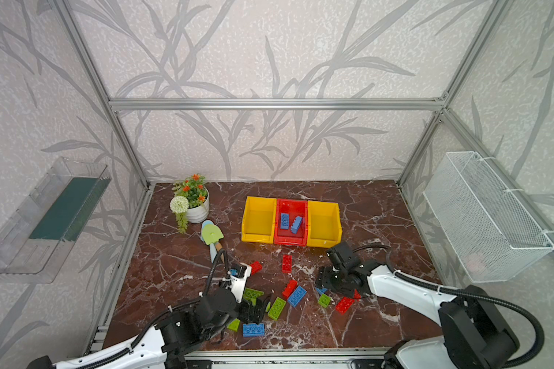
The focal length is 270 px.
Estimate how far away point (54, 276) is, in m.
0.589
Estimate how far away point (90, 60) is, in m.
0.837
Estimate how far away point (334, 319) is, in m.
0.850
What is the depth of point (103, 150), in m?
0.964
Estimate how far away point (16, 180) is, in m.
0.626
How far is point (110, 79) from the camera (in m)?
0.899
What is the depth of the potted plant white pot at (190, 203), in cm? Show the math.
Opposite edges: (171, 210), (208, 196)
Actual size ~ 14.8 cm
Size in the image = sqrt((208 - 171)**2 + (210 - 196)**2) = 40 px
Distance = focal length * actual size / size in the image = 270 * 14.8 / 40 = 99.9 cm
